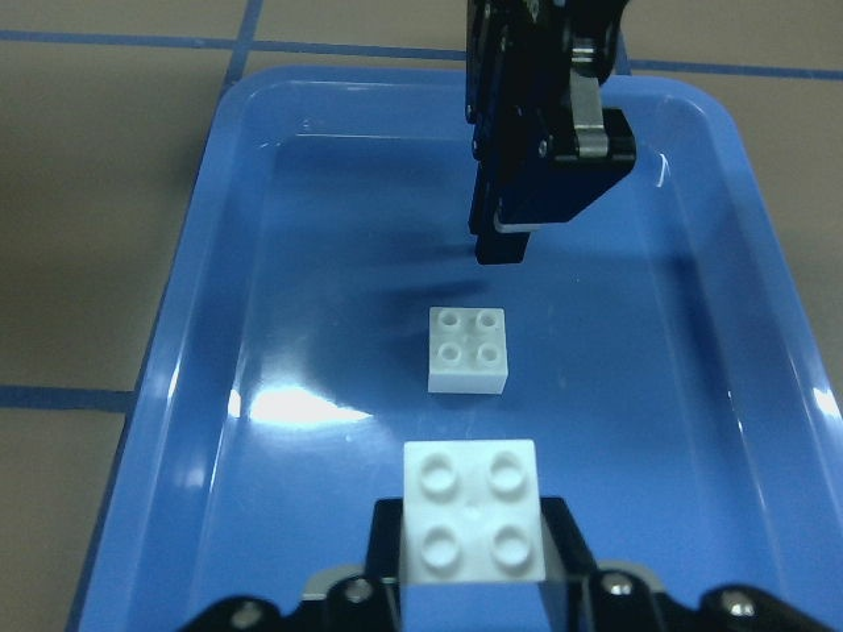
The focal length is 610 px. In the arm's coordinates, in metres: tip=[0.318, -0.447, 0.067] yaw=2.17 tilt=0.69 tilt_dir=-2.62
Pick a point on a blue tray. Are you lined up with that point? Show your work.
Blue tray: at (668, 391)
Going straight down, the gripper lands at: (469, 537)
Gap right in the image ≈ 0.098 m
Gap up in the image ≈ 0.077 m
Image right, in the arm's axes = (cos(yaw), sin(yaw)) = (cos(2.17), sin(2.17)) = (-0.564, 0.826)
Image up, in the arm's axes = (-sin(yaw), cos(yaw)) = (-0.826, -0.564)
Move = gap right × image right + gap up × image up = 0.098 × (-0.564, 0.826) + 0.077 × (-0.826, -0.564) = (-0.119, 0.038) m
Target = tip + move = (0.318, -0.447) + (-0.119, 0.038) = (0.199, -0.409) m
Length of the move = √((-0.119)² + 0.038²) = 0.125 m
Lined up (within 0.02 m)? 0.125 ≥ 0.02, so no
